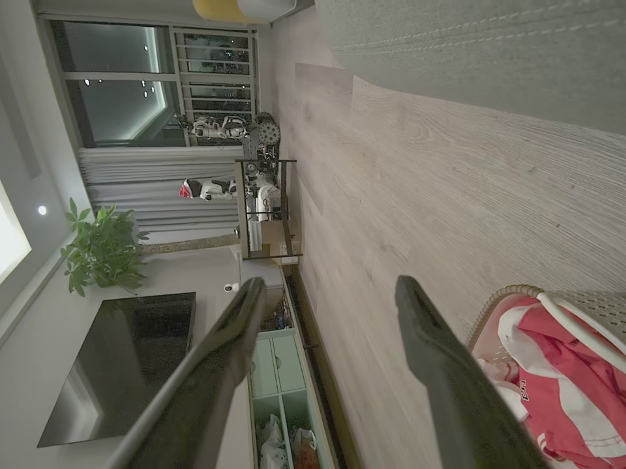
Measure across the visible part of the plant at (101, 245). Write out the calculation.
True size ≈ 80.7 cm
Endpoints: (62, 247), (137, 244)
Apparent size = √((137 − 62)² + (247 − 244)²) = 75 px
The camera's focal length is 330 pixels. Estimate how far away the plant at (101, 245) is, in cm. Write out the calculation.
Depth = focal length × true size / apparent size = 330 × 80.7 / 75 = 355.1 cm
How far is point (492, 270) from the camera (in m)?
0.627
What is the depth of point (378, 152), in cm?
108.9
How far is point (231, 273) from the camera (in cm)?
321.2
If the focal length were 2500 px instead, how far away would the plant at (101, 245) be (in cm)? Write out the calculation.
Depth = focal length × true size / apparent size = 2500 × 80.7 / 75 = 2690.0 cm
